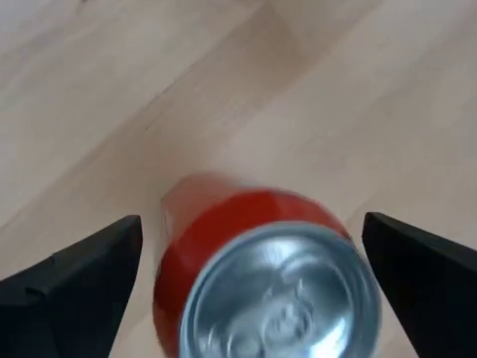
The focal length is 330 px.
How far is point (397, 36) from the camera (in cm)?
21.9
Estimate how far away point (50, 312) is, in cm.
6.0
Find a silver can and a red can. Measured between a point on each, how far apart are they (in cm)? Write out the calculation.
Silver can: pixel (284, 301), depth ≈ 7.9 cm
Red can: pixel (207, 222), depth ≈ 8.9 cm
Difference across the image ≈ 2.7 cm
Depth difference = 8.9 − 7.9 = 1.0 cm
Total distance = √(difference across the image² + depth difference²) = √(2.7² + 1.0²) = 2.9 cm
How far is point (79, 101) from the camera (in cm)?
18.3
